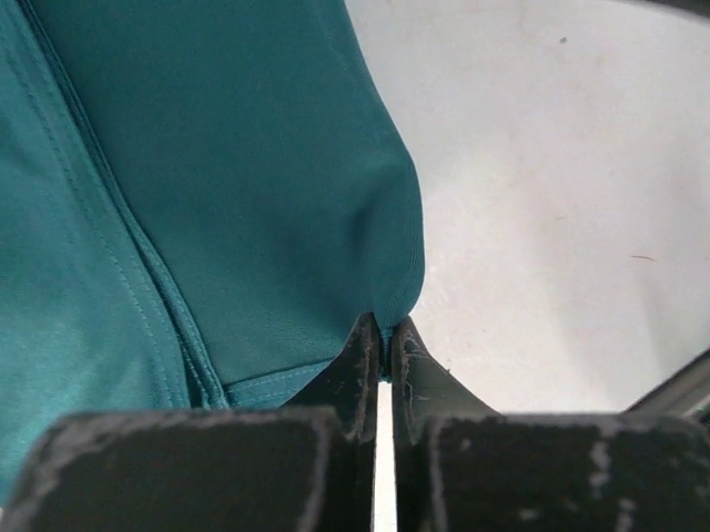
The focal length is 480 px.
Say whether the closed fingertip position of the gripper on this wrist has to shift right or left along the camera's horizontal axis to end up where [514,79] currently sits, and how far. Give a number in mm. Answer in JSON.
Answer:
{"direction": "right", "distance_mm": 50}

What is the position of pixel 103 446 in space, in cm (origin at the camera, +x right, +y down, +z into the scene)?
(-1.7, 1.2, 3.4)

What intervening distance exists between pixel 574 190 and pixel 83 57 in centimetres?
18.4

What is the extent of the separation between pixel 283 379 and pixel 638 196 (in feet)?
0.570

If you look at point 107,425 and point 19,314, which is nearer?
point 107,425

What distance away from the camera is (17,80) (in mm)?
146

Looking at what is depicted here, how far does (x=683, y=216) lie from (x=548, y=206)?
78mm

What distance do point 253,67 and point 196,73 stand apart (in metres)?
0.018

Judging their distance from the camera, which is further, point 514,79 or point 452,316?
point 452,316

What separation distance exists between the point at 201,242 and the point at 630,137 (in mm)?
180

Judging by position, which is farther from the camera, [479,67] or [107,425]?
[479,67]

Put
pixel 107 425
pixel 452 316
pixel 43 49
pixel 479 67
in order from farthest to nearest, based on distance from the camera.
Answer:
pixel 452 316 → pixel 479 67 → pixel 43 49 → pixel 107 425

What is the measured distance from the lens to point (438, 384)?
8.8 cm

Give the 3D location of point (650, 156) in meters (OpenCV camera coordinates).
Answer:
(0.132, -0.049, 0.201)

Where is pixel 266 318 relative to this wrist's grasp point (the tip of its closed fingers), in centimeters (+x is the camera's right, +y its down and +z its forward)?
(-4.3, 0.1, 2.7)

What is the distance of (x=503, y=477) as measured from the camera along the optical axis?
30mm

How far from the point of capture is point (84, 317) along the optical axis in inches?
6.58

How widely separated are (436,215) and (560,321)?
85 mm

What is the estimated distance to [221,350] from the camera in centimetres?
17.8

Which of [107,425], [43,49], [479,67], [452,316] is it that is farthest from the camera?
[452,316]

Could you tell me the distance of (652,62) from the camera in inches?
7.42

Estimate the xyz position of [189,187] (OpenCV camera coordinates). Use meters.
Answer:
(-0.055, -0.026, 0.163)

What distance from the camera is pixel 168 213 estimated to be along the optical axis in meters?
0.165

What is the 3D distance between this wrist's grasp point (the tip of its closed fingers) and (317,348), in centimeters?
3.6

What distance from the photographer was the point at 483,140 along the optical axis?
0.182m

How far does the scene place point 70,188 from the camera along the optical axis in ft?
0.512

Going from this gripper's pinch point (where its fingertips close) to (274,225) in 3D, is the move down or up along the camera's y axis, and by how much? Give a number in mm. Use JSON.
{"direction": "up", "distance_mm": 32}
